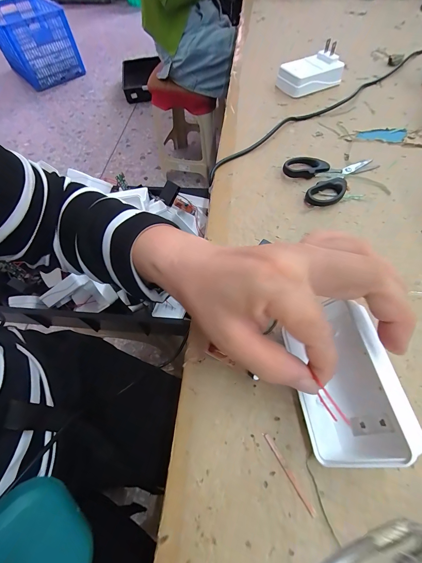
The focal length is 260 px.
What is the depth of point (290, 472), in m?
0.160
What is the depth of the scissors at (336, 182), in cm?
29.9
